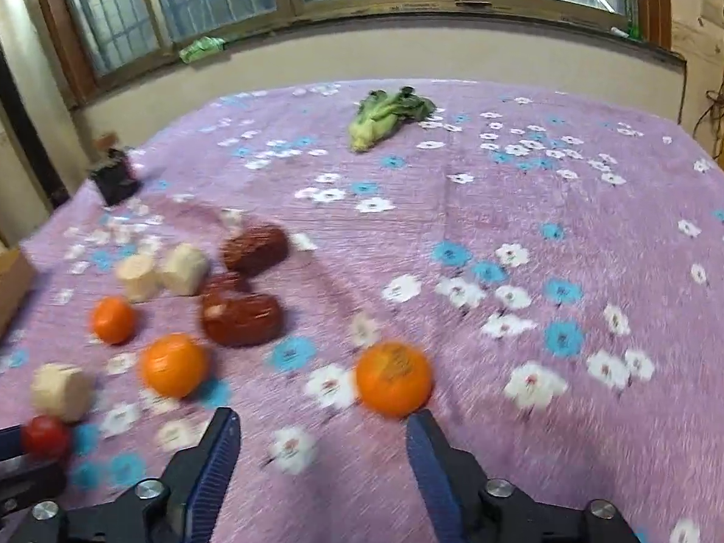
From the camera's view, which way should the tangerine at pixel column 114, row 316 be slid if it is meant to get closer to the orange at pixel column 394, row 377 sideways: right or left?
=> right
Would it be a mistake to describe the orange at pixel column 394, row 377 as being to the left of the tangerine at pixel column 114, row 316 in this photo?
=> yes
